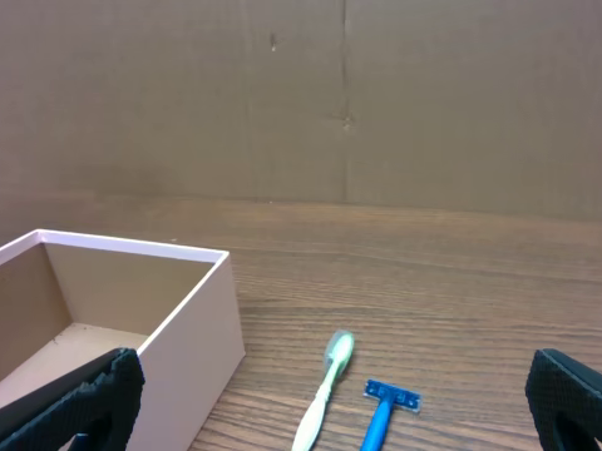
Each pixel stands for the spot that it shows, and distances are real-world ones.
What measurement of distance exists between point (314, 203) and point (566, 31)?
40.4 centimetres

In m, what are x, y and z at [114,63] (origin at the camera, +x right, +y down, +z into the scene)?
(-0.280, -0.246, 0.630)

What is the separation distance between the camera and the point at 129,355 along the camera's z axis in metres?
0.096

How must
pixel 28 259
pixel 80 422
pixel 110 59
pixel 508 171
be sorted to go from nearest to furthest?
pixel 80 422, pixel 28 259, pixel 508 171, pixel 110 59

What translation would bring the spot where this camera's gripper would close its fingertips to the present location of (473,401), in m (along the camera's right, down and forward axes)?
(0.124, 0.099, 0.203)

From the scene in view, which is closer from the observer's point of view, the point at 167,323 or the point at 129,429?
the point at 129,429

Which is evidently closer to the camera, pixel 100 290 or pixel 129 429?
pixel 129 429

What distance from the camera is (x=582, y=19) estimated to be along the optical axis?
0.456 m

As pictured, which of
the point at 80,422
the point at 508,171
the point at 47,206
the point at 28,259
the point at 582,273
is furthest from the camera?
the point at 47,206

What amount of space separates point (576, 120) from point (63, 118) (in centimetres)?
77.8

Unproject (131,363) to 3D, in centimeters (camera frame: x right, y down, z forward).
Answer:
(-3.9, 3.2, 9.6)

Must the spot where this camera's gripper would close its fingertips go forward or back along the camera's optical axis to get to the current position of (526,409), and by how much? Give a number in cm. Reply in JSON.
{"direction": "forward", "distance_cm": 19.3}

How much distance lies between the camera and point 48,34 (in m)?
0.636

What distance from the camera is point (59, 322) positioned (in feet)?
1.317

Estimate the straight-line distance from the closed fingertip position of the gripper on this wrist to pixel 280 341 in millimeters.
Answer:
288

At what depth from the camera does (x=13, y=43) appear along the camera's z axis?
657 millimetres

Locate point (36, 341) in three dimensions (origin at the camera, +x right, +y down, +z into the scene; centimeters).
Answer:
(-23.8, 10.5, 38.3)

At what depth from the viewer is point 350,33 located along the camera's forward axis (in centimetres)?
52.9

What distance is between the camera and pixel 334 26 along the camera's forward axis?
0.531 meters

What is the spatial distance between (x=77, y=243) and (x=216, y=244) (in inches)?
7.83

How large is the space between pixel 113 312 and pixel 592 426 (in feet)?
1.311

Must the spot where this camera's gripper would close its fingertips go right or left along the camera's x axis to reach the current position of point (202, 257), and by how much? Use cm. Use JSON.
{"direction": "left", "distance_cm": 8.4}

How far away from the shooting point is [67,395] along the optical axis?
0.245 feet

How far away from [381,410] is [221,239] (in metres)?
0.339

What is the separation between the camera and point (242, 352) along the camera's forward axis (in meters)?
0.356

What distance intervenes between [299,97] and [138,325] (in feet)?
1.212

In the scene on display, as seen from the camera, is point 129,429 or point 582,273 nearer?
point 129,429
